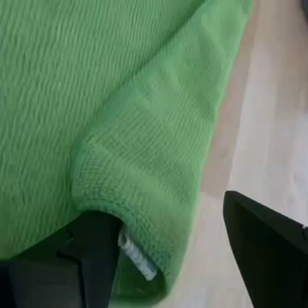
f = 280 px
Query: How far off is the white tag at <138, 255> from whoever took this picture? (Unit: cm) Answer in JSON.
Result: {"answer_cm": 10.0}
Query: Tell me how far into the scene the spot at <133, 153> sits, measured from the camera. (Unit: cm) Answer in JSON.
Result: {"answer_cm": 11.6}
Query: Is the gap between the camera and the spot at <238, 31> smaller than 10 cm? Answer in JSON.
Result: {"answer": false}
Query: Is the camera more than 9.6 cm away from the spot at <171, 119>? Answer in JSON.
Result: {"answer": true}
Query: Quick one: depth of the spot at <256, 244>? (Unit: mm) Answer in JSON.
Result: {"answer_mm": 81}
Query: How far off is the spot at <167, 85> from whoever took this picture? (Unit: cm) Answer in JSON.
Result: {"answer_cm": 13.7}
